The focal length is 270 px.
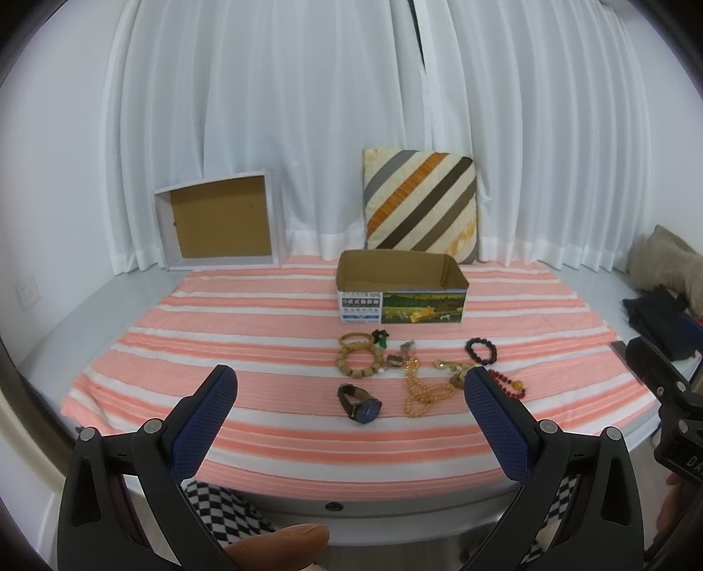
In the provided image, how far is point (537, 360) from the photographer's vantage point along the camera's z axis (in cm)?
44.5

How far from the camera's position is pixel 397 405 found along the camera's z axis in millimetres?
387

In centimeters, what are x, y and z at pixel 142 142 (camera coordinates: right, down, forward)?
(-77.1, -55.2, 67.6)

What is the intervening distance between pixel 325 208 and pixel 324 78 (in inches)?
17.54

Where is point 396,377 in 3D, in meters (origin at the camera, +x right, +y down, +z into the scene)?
(0.079, 0.148, 0.439)

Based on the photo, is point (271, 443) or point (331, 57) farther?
point (331, 57)

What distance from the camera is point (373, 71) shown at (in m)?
0.67

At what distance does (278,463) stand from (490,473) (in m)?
0.28

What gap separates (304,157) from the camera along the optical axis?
0.80 metres

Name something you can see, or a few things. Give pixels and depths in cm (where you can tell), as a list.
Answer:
- thinner amber bangle (355, 339)
- open cardboard box (402, 288)
- pink-and-white striped cloth (264, 334): 55.0 cm

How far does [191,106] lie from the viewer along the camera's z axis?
0.67m

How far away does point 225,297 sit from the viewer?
2.261 ft

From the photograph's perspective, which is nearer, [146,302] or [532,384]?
[532,384]

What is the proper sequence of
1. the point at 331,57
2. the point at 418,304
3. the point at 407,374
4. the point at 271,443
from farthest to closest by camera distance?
1. the point at 331,57
2. the point at 418,304
3. the point at 407,374
4. the point at 271,443

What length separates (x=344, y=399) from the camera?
373 millimetres

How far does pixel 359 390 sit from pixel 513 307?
497 mm

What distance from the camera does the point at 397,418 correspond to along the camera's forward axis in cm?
36.3

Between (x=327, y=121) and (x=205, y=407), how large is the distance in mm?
869
